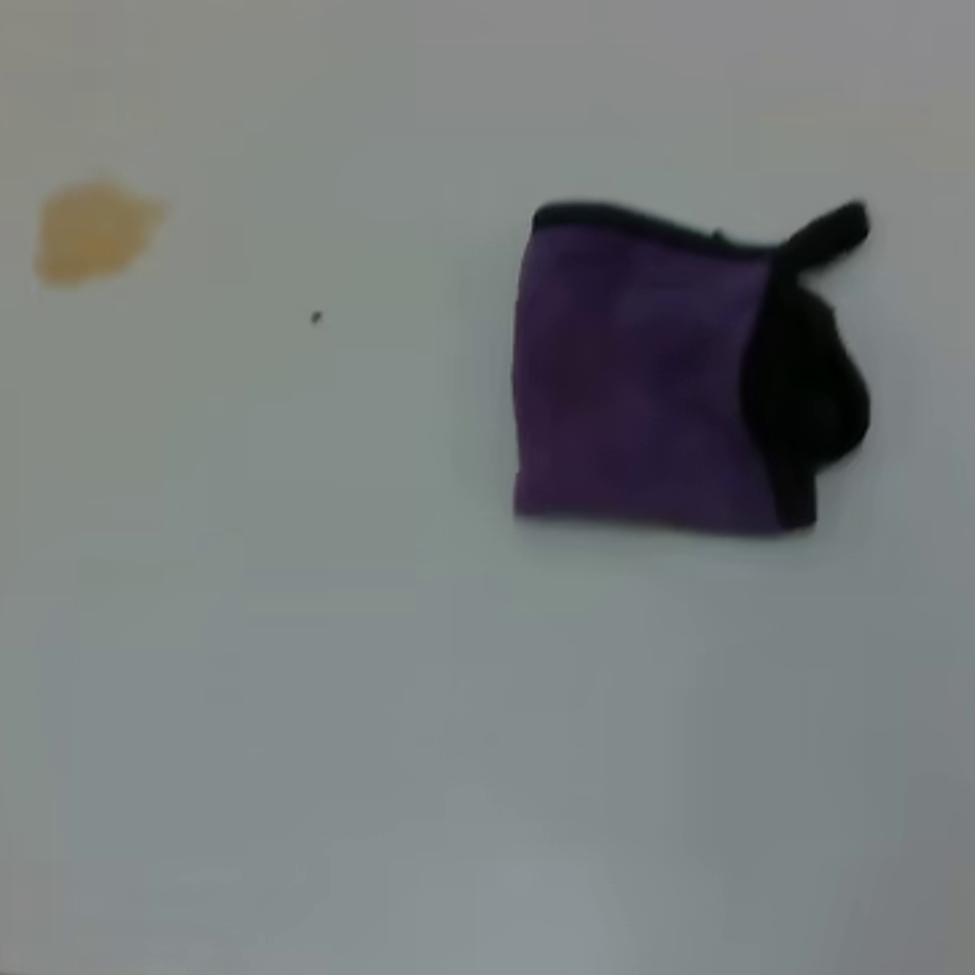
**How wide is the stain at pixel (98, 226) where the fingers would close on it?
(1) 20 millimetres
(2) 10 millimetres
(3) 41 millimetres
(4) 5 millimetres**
3

